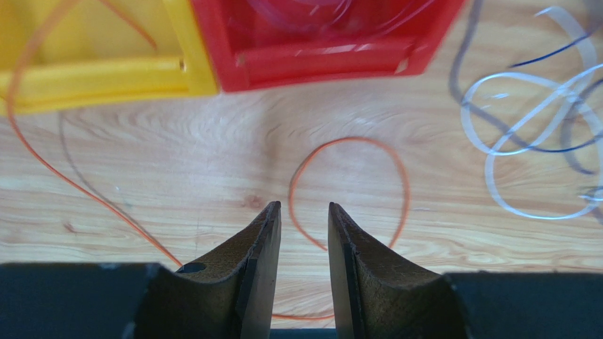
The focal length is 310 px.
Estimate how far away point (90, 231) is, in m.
0.218
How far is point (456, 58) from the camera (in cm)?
21.3
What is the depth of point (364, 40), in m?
0.158
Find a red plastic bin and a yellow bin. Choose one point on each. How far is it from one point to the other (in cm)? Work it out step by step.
Red plastic bin: at (269, 58), depth ≈ 15.6 cm
Yellow bin: at (97, 66), depth ≈ 14.9 cm
Offset in the image plane ≈ 8.4 cm
Depth offset = 15.6 - 14.9 = 0.7 cm
Straight-line distance = sqrt(offset in the image plane^2 + depth offset^2) = sqrt(8.4^2 + 0.7^2) = 8.4 cm
